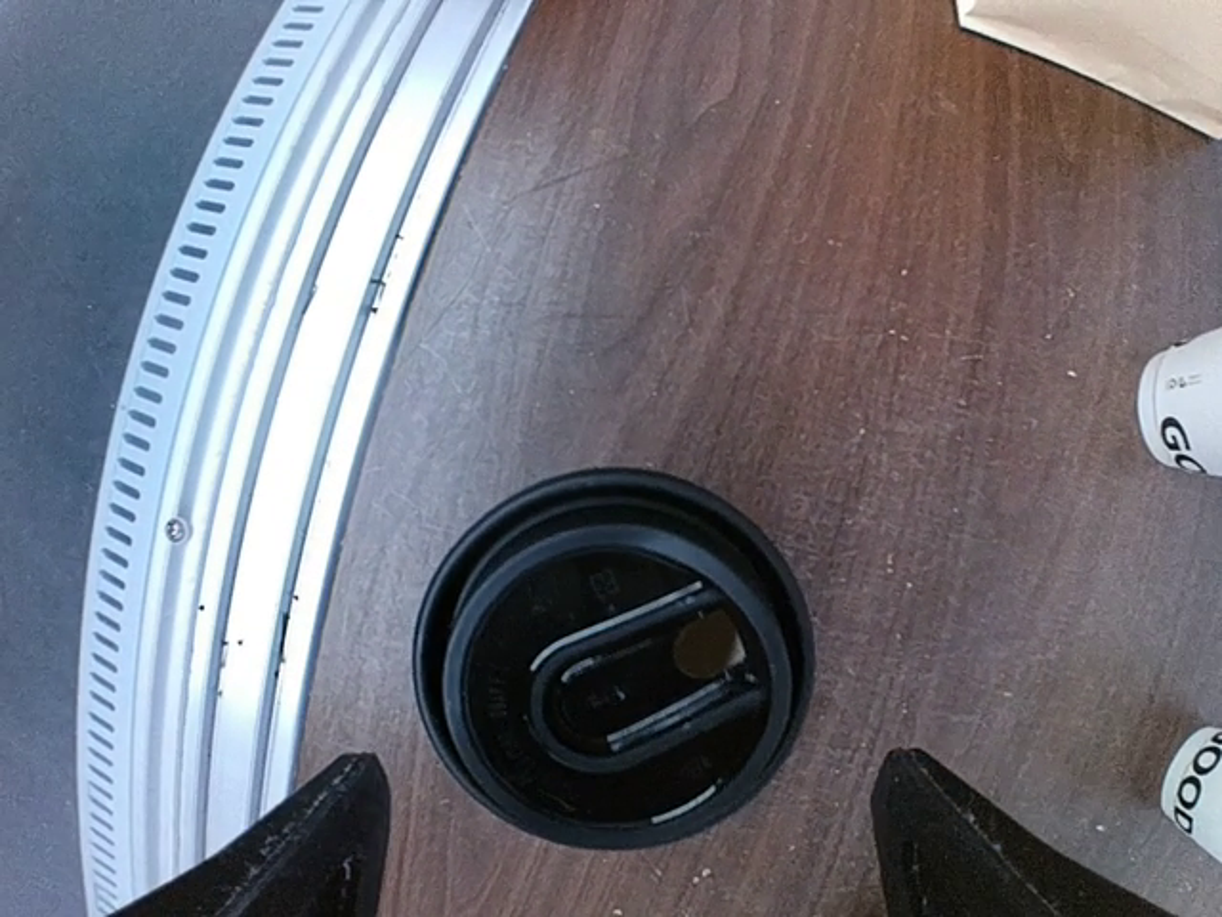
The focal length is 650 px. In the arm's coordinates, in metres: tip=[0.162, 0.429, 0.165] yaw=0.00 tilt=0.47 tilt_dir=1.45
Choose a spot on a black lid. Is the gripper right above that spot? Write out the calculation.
Black lid: at (617, 650)
Spot straight below the gripper: (620, 724)
Gap right in the image: about 0.000 m
Gap up in the image: about 0.017 m
Image right, in the arm's axes = (cos(yaw), sin(yaw)) = (cos(0.00), sin(0.00)) = (1.000, 0.000)
Image up, in the arm's axes = (-sin(yaw), cos(yaw)) = (0.000, 1.000)
Move = gap right * image right + gap up * image up = 0.000 * (1.000, 0.000) + 0.017 * (0.000, 1.000) = (0.000, 0.017) m
Target = tip + move = (0.162, 0.429) + (0.000, 0.017) = (0.162, 0.446) m
Length of the move = sqrt(0.000^2 + 0.017^2) = 0.017 m
Lined up (within 0.02 m)? 0.017 < 0.02, so yes
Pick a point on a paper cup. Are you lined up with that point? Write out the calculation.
Paper cup: at (1180, 381)
Spot straight below the gripper: (620, 724)
Gap right in the image: about 0.263 m
Gap up in the image: about 0.090 m
Image right, in the arm's axes = (cos(yaw), sin(yaw)) = (cos(0.00), sin(0.00)) = (1.000, 0.000)
Image up, in the arm's axes = (-sin(yaw), cos(yaw)) = (0.000, 1.000)
Move = gap right * image right + gap up * image up = 0.263 * (1.000, 0.000) + 0.090 * (0.000, 1.000) = (0.263, 0.090) m
Target = tip + move = (0.162, 0.429) + (0.263, 0.090) = (0.425, 0.519) m
Length of the move = sqrt(0.263^2 + 0.090^2) = 0.278 m
Lined up (within 0.02 m)? 0.278 >= 0.02, so no
